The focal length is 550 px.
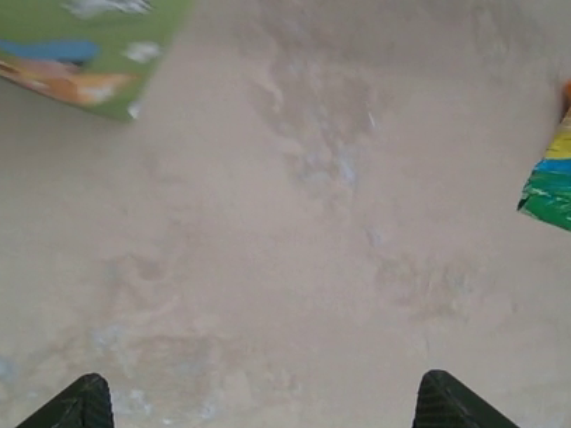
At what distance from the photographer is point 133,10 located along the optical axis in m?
0.181

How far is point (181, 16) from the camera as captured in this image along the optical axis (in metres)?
0.188

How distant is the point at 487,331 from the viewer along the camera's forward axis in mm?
379

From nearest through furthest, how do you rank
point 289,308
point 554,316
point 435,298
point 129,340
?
1. point 129,340
2. point 289,308
3. point 435,298
4. point 554,316

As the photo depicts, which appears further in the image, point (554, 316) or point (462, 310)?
point (554, 316)

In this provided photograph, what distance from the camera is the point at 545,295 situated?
1.361 feet

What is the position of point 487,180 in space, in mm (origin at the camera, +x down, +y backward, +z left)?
(-25, -408, -148)

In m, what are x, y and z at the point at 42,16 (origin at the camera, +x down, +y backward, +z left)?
(-0.068, -0.183, 0.084)

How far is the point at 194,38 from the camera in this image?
312mm

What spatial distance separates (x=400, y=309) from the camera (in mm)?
347

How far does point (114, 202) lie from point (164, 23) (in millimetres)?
111

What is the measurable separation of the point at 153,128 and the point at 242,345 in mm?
125

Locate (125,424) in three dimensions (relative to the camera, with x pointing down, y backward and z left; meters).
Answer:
(0.100, -0.255, 0.076)

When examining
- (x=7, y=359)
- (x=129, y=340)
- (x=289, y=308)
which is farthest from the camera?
(x=289, y=308)

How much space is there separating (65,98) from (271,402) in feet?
0.614

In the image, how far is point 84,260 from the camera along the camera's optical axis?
260mm

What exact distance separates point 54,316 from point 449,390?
21.3cm

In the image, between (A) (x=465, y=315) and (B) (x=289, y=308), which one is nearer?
(B) (x=289, y=308)

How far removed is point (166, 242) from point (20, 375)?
9.2 centimetres

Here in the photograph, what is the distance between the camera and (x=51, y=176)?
0.260 m

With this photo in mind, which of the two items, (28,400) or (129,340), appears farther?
(129,340)

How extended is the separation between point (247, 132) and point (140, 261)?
0.322ft

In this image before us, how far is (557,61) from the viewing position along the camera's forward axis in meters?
0.480
